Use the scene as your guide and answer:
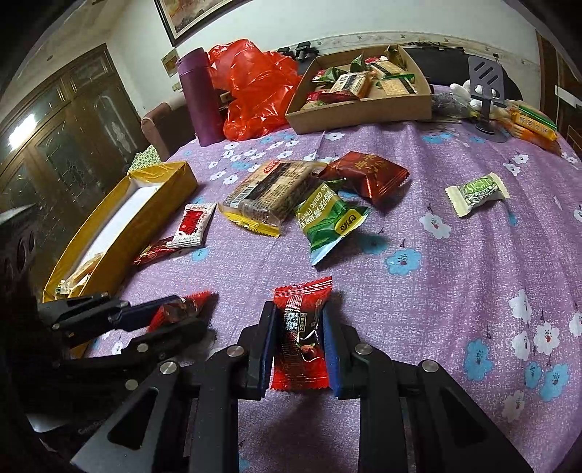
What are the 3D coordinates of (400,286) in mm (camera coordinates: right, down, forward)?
(62, 22, 123)

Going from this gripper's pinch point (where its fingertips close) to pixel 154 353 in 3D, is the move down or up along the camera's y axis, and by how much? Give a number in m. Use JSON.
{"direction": "down", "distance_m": 0.020}

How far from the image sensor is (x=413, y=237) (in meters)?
0.140

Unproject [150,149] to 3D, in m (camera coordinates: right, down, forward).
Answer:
(-1.334, -0.918, 1.562)

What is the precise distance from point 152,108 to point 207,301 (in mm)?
3354

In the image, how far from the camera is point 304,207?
16.9cm

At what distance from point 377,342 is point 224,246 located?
0.146 m

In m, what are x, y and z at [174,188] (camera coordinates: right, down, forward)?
(-0.158, -0.080, 0.251)

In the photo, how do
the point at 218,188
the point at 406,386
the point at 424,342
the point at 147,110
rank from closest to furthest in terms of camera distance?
the point at 406,386
the point at 424,342
the point at 218,188
the point at 147,110

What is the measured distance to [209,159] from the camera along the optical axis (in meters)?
0.338

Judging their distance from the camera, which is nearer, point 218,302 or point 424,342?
point 424,342

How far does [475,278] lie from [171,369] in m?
0.164

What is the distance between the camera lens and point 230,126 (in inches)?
13.88

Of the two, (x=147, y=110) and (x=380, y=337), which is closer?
(x=380, y=337)

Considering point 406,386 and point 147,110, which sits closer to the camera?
point 406,386

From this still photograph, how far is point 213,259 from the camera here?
184mm

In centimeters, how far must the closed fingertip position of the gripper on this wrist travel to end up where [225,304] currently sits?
5.6

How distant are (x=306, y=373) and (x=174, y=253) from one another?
17.9 centimetres

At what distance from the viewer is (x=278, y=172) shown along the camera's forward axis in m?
0.208

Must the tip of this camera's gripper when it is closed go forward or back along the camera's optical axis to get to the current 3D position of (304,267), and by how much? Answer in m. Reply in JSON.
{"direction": "forward", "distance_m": 0.024}

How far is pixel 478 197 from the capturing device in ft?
0.422

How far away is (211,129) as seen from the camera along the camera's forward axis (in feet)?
1.263

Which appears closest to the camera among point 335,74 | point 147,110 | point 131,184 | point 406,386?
point 406,386

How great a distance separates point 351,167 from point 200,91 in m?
0.373

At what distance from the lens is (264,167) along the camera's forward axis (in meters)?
0.228

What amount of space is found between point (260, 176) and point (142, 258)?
156 mm

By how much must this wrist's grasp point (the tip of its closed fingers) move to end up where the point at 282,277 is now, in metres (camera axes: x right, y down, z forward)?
(-0.011, -0.018, 0.024)
